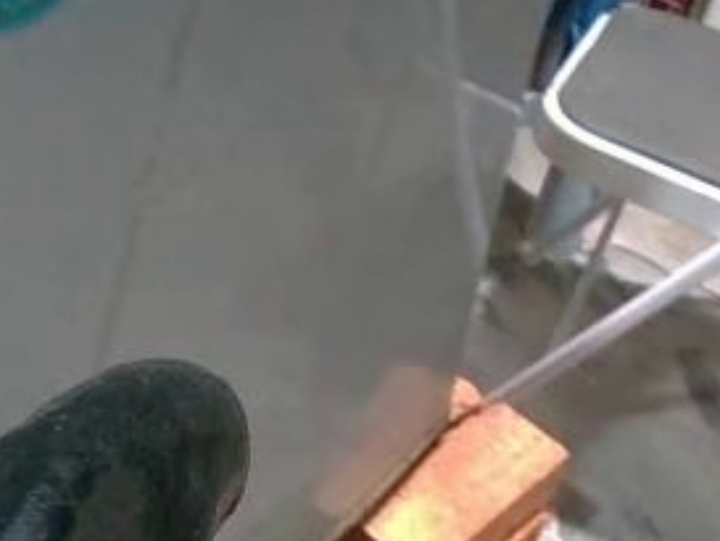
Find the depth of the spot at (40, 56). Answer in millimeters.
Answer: 369 mm from the camera.
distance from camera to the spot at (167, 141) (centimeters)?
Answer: Around 43.4 cm.
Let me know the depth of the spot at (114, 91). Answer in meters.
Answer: Roughly 0.402 m.
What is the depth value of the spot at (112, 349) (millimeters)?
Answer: Roughly 464 mm.
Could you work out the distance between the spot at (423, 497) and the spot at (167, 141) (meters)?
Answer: Approximately 0.491 m.
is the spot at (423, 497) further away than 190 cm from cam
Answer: Nope.
